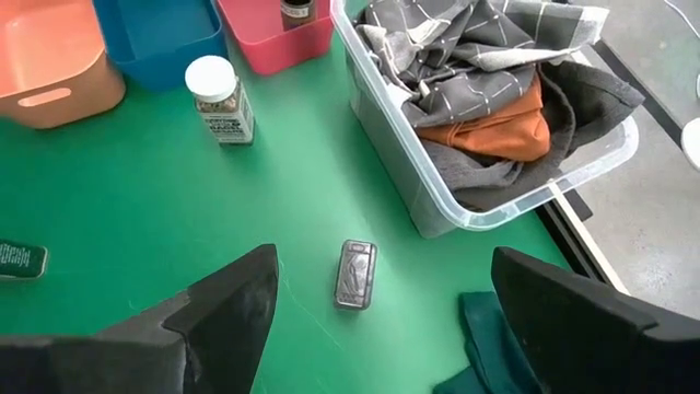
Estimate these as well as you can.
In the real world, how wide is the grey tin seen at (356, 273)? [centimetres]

3.1 centimetres

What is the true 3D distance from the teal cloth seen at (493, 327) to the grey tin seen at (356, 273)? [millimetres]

162 millimetres

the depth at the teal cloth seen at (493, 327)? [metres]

0.358 metres

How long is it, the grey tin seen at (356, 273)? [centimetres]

5.9 centimetres

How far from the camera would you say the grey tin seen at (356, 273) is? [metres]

0.309 metres

